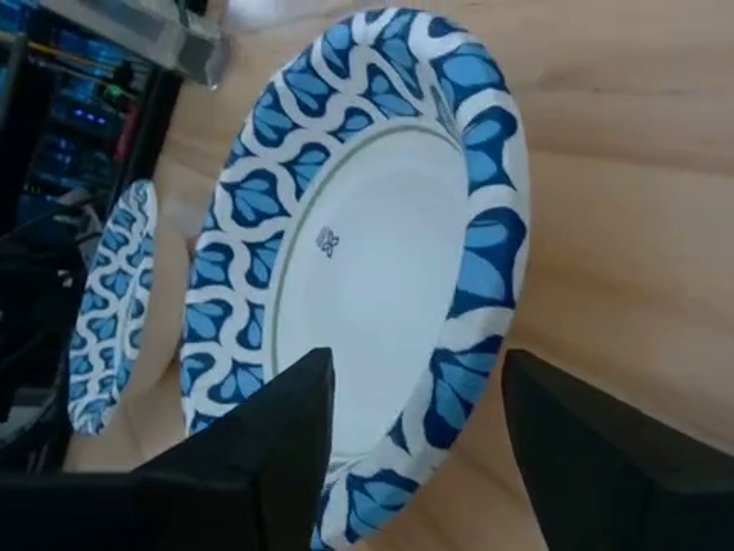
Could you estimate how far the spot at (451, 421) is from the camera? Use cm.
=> 10.5
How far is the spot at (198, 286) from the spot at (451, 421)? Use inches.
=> 6.4
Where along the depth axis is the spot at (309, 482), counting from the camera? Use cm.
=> 7.8
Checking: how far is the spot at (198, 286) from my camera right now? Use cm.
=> 23.2
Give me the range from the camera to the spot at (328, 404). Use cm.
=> 8.9
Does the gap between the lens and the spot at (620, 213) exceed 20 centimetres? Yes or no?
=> No.
